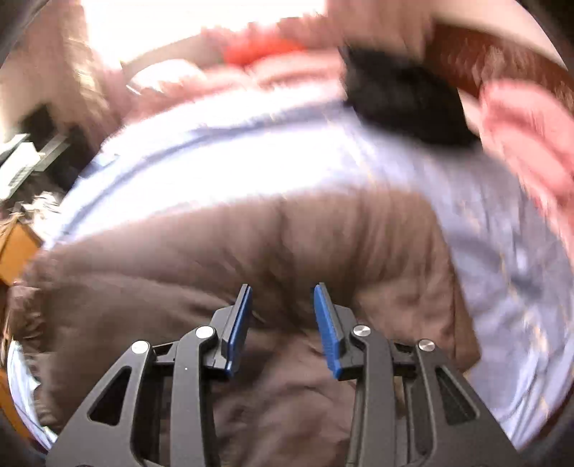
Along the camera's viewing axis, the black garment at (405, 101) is 0.363m out.
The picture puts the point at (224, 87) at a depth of 0.880m.
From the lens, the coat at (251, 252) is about 0.167m away.
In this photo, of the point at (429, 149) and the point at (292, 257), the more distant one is the point at (429, 149).
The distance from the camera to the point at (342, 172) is 0.373m.
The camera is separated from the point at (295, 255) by 0.162m.
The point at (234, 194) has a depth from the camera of 0.367m.
